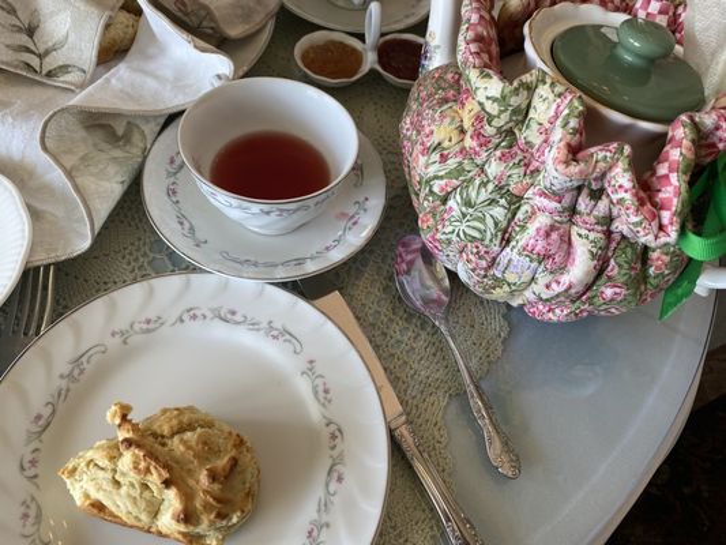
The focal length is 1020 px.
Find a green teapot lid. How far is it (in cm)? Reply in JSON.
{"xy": [629, 68], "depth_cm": 51.4}
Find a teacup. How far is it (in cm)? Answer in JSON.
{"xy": [267, 119], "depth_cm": 64.3}
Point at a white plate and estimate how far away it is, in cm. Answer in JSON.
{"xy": [248, 245], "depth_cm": 60.6}
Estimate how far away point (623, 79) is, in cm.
51.4
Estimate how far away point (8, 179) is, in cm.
60.4
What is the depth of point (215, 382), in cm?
55.8
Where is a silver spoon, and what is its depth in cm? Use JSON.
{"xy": [433, 305], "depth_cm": 59.9}
